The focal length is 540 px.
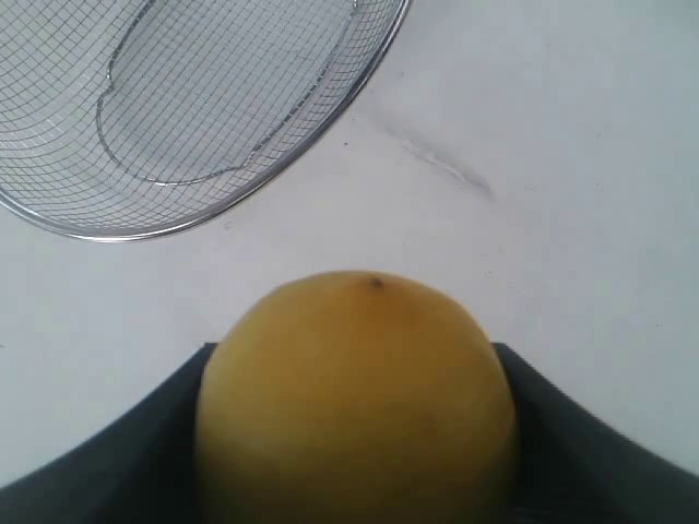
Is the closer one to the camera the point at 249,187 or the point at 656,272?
the point at 249,187

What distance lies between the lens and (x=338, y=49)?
344 mm

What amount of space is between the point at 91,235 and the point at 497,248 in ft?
0.72

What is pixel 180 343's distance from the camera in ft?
1.01

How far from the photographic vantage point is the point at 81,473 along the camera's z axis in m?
0.07

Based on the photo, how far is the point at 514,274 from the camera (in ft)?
1.01

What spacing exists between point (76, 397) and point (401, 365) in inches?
10.82

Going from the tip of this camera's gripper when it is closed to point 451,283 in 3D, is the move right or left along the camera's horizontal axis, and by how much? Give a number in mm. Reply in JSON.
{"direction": "right", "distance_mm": 58}

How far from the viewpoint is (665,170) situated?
1.057 ft

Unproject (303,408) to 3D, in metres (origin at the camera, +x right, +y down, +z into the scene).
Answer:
(-0.007, 0.027, 0.085)

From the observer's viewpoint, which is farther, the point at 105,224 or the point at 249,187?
the point at 105,224

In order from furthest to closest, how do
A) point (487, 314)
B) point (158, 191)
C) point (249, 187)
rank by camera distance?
point (158, 191) → point (487, 314) → point (249, 187)

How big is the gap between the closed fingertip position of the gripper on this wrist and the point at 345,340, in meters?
0.04

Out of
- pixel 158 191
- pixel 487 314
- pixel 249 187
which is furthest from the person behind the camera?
pixel 158 191

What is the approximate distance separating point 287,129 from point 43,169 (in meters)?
0.16

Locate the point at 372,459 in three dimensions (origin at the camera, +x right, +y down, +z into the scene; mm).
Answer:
(4, 31, 77)

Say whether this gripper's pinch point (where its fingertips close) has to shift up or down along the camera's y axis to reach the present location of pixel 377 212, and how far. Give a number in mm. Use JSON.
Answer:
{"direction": "up", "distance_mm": 47}

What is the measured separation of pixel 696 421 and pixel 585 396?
5.6 centimetres

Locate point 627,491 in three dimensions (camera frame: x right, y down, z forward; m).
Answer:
(0.034, 0.031, 0.066)

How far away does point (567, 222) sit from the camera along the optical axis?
1.035ft

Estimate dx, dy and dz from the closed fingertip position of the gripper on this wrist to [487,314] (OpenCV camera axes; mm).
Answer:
(76, 11, 182)

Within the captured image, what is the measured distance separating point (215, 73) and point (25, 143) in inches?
5.08

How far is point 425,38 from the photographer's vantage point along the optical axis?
354mm

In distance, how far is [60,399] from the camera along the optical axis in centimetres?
30.0

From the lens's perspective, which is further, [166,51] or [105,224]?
[166,51]

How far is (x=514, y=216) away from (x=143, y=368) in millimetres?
230

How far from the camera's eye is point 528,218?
1.041 feet
